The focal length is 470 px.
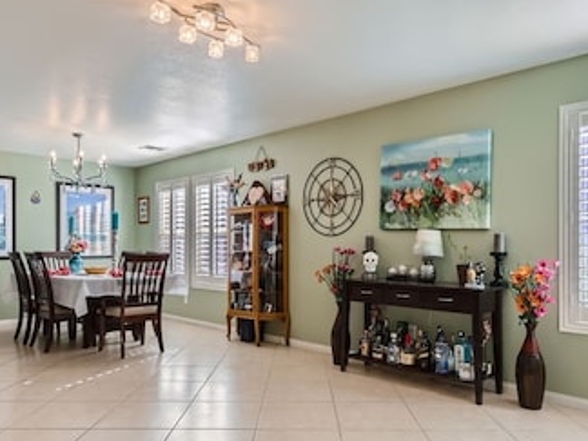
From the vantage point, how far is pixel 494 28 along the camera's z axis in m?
3.05

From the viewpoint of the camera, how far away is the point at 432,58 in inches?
140

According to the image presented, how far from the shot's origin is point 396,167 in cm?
451

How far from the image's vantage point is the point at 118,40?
3297 millimetres

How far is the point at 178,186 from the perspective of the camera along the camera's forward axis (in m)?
7.26

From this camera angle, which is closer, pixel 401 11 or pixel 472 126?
pixel 401 11

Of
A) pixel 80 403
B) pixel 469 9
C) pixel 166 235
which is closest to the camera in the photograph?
pixel 469 9

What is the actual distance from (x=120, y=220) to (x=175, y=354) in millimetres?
3789

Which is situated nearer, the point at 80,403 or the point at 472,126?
the point at 80,403

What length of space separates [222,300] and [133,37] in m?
3.92

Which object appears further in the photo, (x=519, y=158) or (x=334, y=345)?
(x=334, y=345)

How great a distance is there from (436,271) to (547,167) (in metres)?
1.22

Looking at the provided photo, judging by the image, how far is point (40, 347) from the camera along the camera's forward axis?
518cm

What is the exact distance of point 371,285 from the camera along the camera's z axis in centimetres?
420

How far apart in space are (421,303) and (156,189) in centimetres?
520

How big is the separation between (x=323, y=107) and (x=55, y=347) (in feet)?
12.8

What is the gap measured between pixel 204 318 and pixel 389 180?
11.7ft

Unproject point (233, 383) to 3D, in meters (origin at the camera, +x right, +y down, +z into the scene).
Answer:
(-0.50, 1.37, 3.85)

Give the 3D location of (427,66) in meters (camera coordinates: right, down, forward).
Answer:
(1.02, -1.17, 3.70)

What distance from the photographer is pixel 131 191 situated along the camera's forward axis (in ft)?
26.8

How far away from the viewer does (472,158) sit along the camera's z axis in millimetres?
3949

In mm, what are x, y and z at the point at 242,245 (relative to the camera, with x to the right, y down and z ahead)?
(-631, 330, 5806)

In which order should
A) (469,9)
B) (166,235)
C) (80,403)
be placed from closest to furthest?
1. (469,9)
2. (80,403)
3. (166,235)
